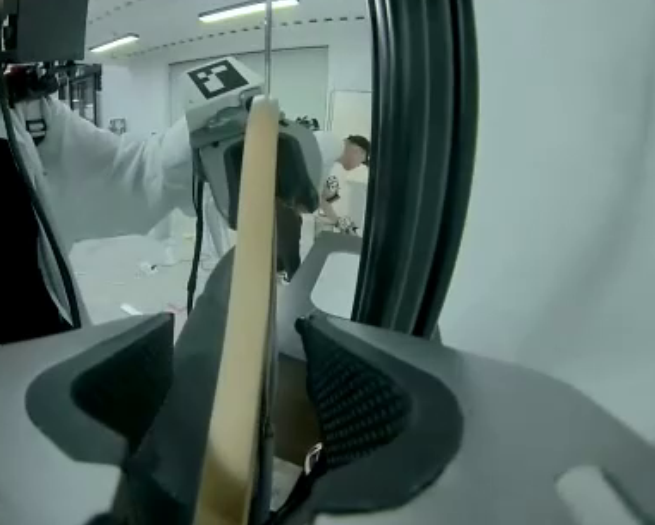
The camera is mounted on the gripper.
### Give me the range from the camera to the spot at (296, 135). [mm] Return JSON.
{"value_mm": 236}

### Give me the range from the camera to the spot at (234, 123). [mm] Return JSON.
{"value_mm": 219}

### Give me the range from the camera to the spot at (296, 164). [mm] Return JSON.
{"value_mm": 229}

